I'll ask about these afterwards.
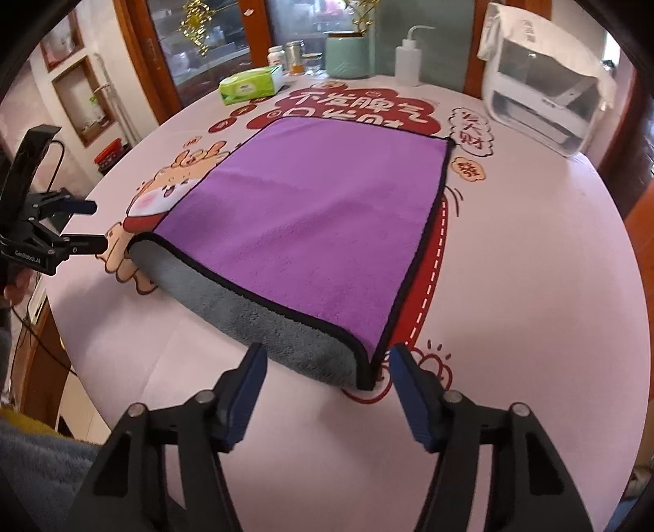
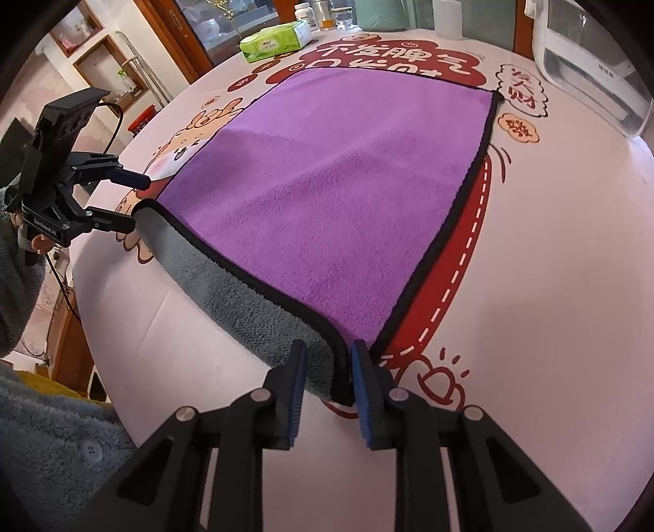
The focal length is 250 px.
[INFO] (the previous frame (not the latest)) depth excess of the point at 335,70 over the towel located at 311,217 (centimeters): 22.6
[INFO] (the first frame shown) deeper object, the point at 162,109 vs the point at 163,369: point at 162,109
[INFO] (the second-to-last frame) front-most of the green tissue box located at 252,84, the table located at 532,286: table
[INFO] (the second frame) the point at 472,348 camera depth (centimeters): 12.1
